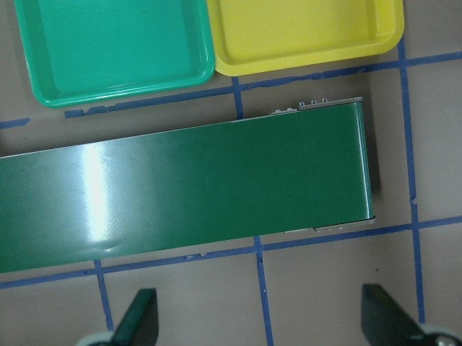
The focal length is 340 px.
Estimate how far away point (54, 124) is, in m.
0.484
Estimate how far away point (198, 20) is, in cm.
44.3
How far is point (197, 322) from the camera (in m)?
0.523
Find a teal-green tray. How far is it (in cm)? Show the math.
Position in the image: (92, 50)
Edges: (25, 55), (208, 26)
Apparent span = √((208 - 25)² + (55 - 26)²) = 185 px
True span ≈ 24.9 cm
Distance = focal length × true span / apparent span = 340 × 24.9 / 185 = 45.8 cm
